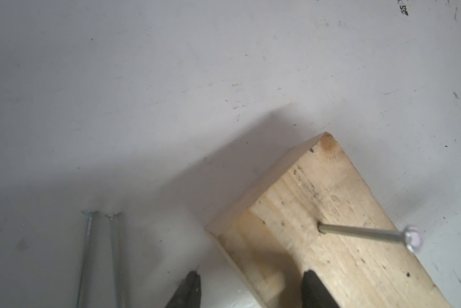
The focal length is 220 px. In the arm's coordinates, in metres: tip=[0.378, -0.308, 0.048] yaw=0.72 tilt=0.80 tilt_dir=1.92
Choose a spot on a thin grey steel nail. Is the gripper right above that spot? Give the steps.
Thin grey steel nail: pixel (120, 307)
Going straight down, the gripper lands at: (249, 281)
Gap right in the picture: about -0.052 m
Gap up in the picture: about -0.014 m
Picture right, in the arm's axes = (cos(yaw), sin(yaw)) = (cos(0.72), sin(0.72)) = (0.752, 0.659)
Picture up, in the arm's axes = (-sin(yaw), cos(yaw)) = (-0.659, 0.752)
Move = gap right * picture right + gap up * picture up = -0.052 * (0.752, 0.659) + (-0.014) * (-0.659, 0.752) = (-0.030, -0.045) m
New position = tip + move = (0.378, -0.308) + (-0.030, -0.045) = (0.348, -0.353) m
Distance to move = sqrt((-0.030)^2 + (-0.045)^2) = 0.054 m
Lined up (within 0.02 m)? 0.054 >= 0.02, so no
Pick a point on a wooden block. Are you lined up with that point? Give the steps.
Wooden block: pixel (375, 278)
Going straight down, the gripper lands at: (249, 281)
Gap right in the picture: about 0.065 m
Gap up in the picture: about -0.003 m
Picture right, in the arm's axes = (cos(yaw), sin(yaw)) = (cos(0.72), sin(0.72)) = (0.752, 0.659)
Picture up, in the arm's axes = (-sin(yaw), cos(yaw)) = (-0.659, 0.752)
Move = gap right * picture right + gap up * picture up = 0.065 * (0.752, 0.659) + (-0.003) * (-0.659, 0.752) = (0.051, 0.041) m
New position = tip + move = (0.378, -0.308) + (0.051, 0.041) = (0.429, -0.267) m
Distance to move = sqrt(0.051^2 + 0.041^2) = 0.065 m
Lined up (within 0.02 m)? 0.065 >= 0.02, so no
